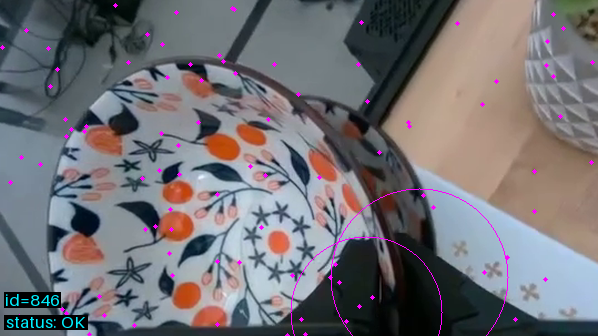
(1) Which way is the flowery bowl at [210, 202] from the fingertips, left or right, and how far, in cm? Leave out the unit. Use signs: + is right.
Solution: -6.8
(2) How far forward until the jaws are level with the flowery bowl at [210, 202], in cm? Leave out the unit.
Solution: 4.4
